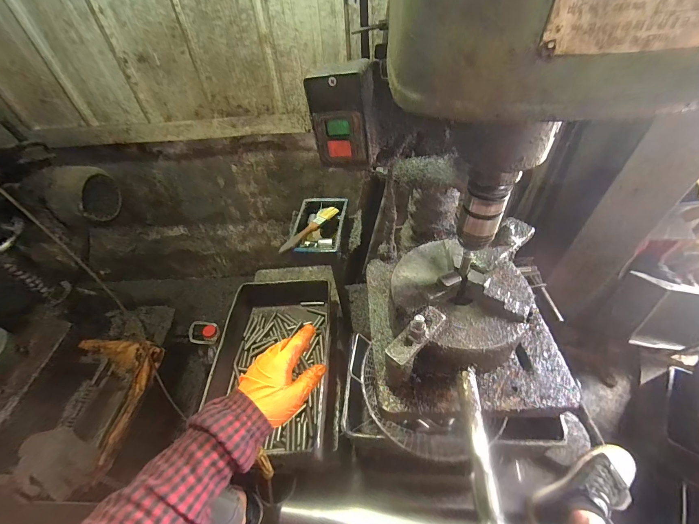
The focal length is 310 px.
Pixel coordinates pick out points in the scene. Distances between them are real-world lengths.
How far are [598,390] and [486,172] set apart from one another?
62.32 inches

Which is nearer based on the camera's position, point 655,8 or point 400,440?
point 655,8

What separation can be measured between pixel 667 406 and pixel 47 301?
2116mm

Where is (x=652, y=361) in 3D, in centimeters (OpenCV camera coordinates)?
(139.3, 45.8, 145.7)

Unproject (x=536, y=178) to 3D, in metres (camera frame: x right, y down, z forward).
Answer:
(0.682, -0.307, 1.139)

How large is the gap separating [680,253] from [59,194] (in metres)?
2.468

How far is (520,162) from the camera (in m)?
0.264

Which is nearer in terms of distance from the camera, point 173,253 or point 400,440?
point 400,440

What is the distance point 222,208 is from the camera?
4.884ft

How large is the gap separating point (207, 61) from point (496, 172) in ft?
3.616

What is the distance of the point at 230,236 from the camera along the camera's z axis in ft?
5.534

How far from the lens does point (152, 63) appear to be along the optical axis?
1.004 metres

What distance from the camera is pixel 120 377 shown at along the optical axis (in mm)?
934

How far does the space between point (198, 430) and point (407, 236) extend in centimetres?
48.3

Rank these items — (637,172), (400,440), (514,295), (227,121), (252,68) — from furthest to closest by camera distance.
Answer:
(227,121), (252,68), (637,172), (400,440), (514,295)

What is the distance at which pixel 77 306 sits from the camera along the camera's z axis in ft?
3.223

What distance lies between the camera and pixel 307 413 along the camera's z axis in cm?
75.3

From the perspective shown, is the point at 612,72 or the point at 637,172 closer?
the point at 612,72

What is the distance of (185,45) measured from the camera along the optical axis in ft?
3.163

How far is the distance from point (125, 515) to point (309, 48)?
1.143m

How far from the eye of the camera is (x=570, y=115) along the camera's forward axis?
0.177m

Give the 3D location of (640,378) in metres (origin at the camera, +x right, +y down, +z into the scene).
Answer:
(1.269, 0.510, 1.385)

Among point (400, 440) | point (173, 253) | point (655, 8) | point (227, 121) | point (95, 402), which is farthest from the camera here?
point (173, 253)
